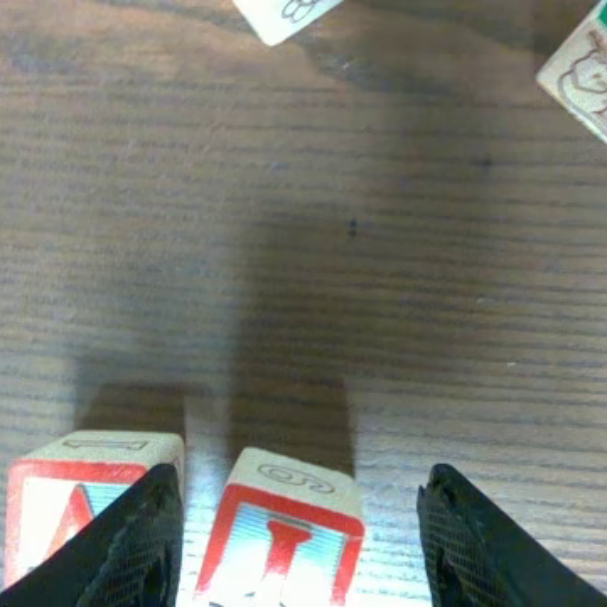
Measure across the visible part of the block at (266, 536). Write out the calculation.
True size ≈ 2.9 cm
Edge pixels: (215, 522), (357, 561)
Size in pixels = √((357 - 215)² + (561 - 522)²) = 147 px
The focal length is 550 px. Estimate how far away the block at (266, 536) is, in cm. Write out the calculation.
Depth = focal length × true size / size in pixels = 550 × 2.9 / 147 = 10.9 cm
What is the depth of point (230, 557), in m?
0.110
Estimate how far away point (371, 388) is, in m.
0.140
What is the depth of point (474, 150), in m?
0.141
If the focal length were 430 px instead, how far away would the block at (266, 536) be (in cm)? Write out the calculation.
Depth = focal length × true size / size in pixels = 430 × 2.9 / 147 = 8.5 cm
